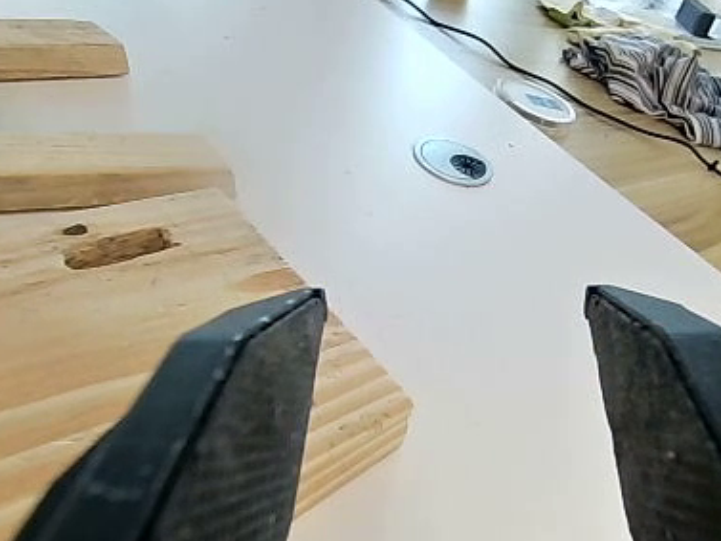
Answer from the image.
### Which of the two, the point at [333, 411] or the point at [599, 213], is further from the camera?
the point at [599, 213]

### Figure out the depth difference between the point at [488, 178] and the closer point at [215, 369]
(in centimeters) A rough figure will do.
33 cm

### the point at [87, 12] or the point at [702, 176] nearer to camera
the point at [87, 12]

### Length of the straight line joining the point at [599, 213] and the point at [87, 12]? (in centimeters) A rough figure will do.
39 cm

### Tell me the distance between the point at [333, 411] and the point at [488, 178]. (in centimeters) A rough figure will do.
26 cm

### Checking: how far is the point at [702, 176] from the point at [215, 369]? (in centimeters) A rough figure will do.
62 cm

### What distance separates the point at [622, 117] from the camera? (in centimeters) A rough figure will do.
62 cm

